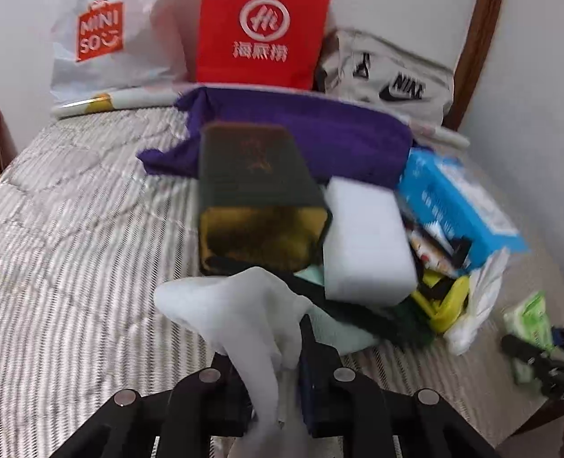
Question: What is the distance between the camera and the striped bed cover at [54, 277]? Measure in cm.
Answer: 15.4 cm

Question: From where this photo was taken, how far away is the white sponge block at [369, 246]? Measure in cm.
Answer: 15.3 cm

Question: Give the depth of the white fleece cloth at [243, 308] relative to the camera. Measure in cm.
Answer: 9.2 cm

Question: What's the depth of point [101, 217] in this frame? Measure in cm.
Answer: 20.6 cm

